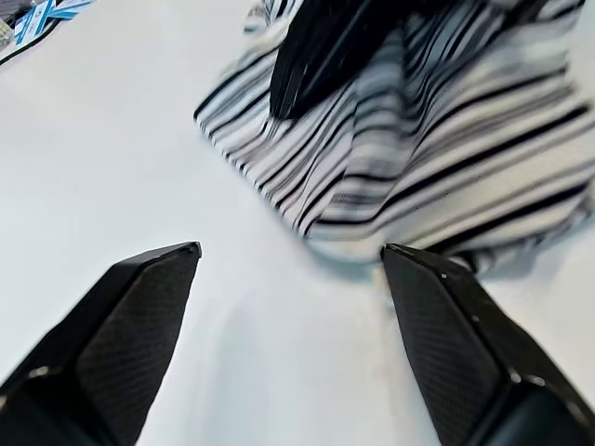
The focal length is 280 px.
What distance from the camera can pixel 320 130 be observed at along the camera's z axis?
0.457ft

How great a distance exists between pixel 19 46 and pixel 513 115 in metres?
0.605

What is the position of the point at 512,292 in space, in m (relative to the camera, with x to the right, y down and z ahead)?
(0.069, 0.017, 0.092)

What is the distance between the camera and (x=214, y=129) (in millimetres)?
177

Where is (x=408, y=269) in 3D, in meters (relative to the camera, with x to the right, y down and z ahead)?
(0.031, 0.009, 0.080)

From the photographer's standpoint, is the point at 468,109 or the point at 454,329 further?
the point at 468,109

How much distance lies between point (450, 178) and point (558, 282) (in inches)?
1.87

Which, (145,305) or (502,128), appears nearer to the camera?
(145,305)

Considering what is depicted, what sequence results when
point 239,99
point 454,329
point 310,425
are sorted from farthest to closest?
point 239,99 → point 310,425 → point 454,329

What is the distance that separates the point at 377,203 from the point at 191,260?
0.243ft

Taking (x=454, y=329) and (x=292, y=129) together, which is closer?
(x=454, y=329)

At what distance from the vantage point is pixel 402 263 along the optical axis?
0.084 meters

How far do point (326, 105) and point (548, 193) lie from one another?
0.097 metres

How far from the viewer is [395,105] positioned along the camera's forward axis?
0.124 meters

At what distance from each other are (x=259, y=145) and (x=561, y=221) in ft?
0.445

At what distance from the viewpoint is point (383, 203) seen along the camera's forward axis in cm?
11.3

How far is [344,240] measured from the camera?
113 mm

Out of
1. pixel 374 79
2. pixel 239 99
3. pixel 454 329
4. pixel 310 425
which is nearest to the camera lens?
pixel 454 329

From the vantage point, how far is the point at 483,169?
10.2 cm

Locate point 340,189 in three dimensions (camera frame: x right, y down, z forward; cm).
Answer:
(1.8, -2.2, 12.1)

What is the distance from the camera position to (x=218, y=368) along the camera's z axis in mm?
109

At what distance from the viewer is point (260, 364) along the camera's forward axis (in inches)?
4.17

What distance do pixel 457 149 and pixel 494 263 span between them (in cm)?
4.4
